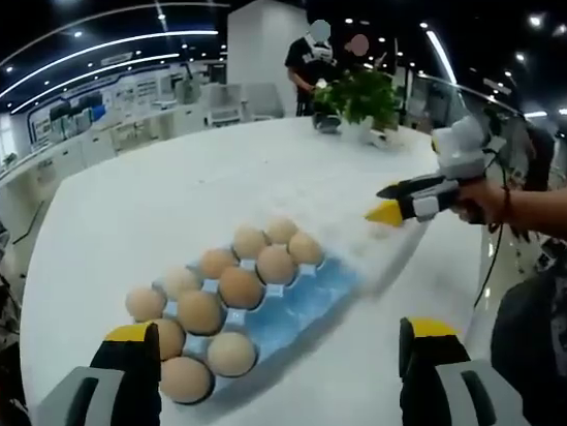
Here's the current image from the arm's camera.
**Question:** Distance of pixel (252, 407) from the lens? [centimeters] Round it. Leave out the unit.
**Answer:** 14

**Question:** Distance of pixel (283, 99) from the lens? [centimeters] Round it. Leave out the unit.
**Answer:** 258

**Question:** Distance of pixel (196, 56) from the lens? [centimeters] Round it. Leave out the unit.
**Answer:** 434

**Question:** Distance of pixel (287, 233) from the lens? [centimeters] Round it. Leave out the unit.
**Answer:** 29

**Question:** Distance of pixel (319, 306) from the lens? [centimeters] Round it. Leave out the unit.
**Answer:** 21

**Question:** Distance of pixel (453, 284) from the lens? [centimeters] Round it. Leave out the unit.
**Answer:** 26

